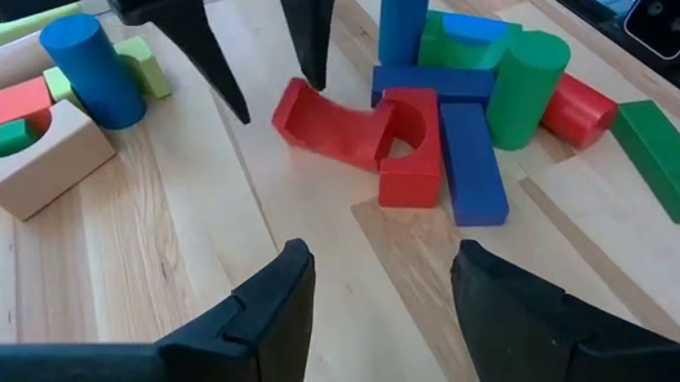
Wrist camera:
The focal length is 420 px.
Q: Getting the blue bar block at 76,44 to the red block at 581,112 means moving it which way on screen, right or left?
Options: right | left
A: right
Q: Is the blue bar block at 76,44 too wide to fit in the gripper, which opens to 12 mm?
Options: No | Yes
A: Yes
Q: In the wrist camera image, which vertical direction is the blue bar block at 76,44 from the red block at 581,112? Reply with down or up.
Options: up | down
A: up
